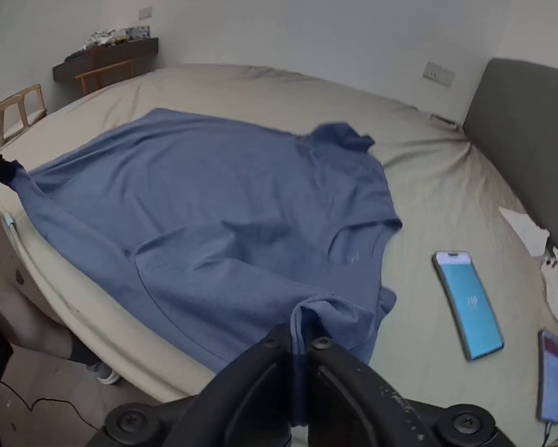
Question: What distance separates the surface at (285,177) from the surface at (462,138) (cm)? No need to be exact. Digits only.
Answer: 62

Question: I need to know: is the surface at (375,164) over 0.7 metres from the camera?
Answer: No.

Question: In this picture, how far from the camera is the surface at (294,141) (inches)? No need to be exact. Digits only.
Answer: 14

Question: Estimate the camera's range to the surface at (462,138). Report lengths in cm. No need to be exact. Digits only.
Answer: 52

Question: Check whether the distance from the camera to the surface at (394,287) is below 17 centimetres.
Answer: No.

